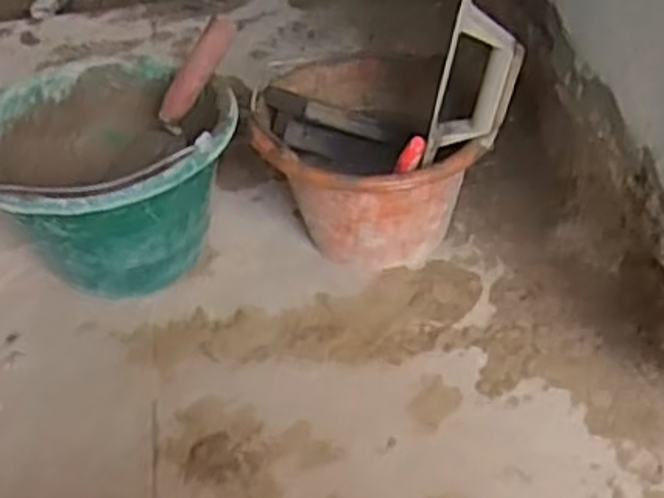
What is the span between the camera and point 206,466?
79.7 centimetres

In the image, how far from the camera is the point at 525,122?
1116 millimetres

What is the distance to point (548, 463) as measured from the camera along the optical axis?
0.762 meters

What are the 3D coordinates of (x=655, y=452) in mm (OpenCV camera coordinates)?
(281, 176, 767)

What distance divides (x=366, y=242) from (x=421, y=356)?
13.1 cm

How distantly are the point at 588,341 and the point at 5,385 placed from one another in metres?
0.579

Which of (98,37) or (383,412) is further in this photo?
(98,37)

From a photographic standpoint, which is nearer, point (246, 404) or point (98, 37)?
point (246, 404)

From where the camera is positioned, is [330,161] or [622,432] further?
[330,161]

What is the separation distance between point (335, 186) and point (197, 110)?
198mm

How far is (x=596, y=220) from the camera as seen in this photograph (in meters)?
0.965

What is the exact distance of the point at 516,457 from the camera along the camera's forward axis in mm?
768

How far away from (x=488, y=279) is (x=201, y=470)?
0.358m

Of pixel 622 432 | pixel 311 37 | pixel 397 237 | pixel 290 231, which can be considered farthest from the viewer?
pixel 311 37

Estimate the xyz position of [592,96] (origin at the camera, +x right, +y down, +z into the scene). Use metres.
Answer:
(0.250, -0.146, 0.850)

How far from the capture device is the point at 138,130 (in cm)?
107.4

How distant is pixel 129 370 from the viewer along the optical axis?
0.890m

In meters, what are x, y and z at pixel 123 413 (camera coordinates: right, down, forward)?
(-0.200, 0.158, 0.854)

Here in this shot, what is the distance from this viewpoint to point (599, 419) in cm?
80.3

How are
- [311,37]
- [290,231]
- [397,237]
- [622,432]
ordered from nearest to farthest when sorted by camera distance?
[622,432], [397,237], [290,231], [311,37]

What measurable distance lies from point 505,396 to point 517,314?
0.107 m

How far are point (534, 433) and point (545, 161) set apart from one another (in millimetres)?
396

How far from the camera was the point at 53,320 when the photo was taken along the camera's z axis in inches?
37.35
